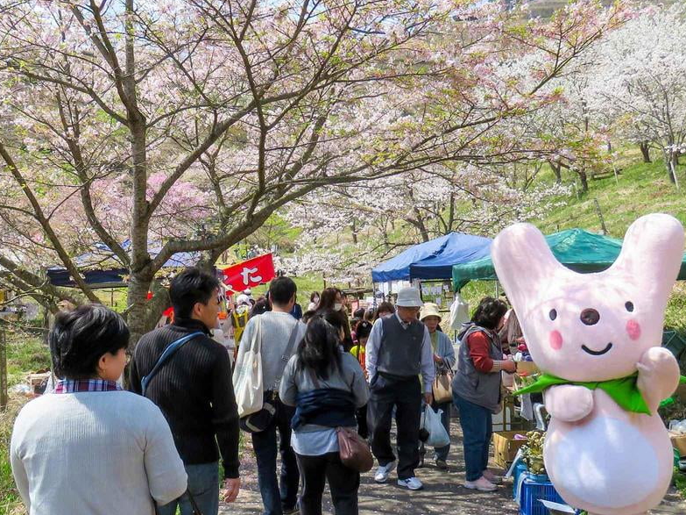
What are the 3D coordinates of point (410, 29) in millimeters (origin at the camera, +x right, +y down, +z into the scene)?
(563, -1903, 6084)

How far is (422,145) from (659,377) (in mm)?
3135

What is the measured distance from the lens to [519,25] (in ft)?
21.4

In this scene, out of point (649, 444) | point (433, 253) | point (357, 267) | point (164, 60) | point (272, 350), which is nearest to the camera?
point (649, 444)

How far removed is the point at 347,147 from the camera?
8265 mm

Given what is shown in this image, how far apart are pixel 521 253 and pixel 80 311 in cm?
308

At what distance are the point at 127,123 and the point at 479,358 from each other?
3.74 metres

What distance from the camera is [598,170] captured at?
7.48m

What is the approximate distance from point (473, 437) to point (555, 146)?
8.77ft

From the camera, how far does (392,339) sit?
631 centimetres

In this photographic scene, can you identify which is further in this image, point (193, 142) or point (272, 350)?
point (193, 142)

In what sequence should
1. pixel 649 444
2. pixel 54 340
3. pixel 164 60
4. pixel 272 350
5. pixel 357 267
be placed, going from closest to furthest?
1. pixel 54 340
2. pixel 649 444
3. pixel 272 350
4. pixel 164 60
5. pixel 357 267

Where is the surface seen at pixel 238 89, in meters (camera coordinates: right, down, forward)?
(-1.17, -1.89, 8.19)

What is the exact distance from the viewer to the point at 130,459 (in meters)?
2.33

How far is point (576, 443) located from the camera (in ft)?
14.3

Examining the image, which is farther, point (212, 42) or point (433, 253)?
point (433, 253)

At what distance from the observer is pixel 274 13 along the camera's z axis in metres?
6.04

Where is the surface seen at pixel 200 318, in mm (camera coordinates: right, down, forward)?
(-752, 317, 3866)

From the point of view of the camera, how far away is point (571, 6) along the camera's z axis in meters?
6.20

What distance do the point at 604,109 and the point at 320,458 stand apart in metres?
26.8

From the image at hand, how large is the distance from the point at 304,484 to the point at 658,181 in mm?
25911

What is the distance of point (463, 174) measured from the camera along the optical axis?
11179 mm

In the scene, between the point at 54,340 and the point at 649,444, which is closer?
the point at 54,340
